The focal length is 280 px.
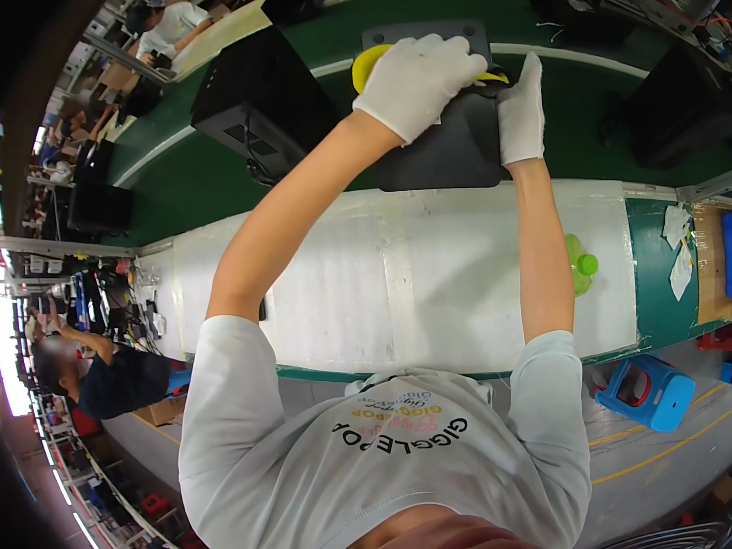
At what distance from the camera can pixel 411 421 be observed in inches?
10.66

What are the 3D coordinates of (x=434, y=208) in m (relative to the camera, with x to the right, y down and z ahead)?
(0.141, -0.138, 0.567)

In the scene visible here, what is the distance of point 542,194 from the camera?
0.794 feet

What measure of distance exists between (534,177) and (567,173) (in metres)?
0.403

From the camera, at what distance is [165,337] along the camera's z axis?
845 mm

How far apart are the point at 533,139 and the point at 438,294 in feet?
1.285

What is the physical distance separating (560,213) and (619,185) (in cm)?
20.8

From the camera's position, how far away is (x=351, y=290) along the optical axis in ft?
2.014

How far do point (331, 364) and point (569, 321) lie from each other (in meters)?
0.512

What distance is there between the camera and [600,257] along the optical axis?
0.454 meters

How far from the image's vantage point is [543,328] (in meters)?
0.267

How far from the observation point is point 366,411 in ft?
0.948

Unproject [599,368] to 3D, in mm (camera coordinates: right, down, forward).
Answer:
(1271, 531, 1084)

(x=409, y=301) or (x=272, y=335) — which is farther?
(x=272, y=335)

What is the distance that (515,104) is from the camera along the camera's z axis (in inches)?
8.16

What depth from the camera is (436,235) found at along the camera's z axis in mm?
566

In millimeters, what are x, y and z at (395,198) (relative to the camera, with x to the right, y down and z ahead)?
(61, -164, 588)

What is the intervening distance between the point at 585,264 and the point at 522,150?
0.207 metres

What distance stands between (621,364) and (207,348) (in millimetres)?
1612

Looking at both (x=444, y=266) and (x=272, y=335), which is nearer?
(x=444, y=266)
